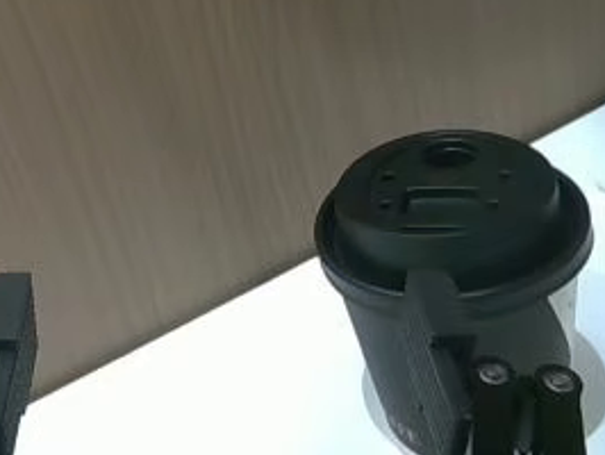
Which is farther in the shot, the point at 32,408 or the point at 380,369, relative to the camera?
the point at 32,408

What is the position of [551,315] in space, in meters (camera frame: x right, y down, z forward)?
(0.076, 0.026, 0.292)

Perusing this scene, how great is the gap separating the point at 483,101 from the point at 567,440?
36.2 centimetres

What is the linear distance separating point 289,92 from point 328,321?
0.359 feet

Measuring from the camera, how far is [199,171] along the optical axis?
0.42m

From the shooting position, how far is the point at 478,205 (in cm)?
29.1

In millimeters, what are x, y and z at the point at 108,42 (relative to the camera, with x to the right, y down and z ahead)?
(-82, -79, 369)

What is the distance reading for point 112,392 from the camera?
415 millimetres

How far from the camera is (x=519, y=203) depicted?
0.945 feet

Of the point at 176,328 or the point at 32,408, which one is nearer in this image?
the point at 32,408

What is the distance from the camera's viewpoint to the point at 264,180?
0.44 metres

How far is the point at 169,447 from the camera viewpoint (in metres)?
0.38

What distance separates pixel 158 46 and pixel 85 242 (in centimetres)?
9.5

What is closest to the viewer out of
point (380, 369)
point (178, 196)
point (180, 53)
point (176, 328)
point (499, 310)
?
point (499, 310)

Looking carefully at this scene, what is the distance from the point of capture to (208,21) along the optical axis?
1.281 ft

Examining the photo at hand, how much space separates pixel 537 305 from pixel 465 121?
22.8cm

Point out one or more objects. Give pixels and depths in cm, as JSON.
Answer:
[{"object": "cup", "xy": [456, 233], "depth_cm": 28.0}]

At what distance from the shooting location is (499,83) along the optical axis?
19.65 inches
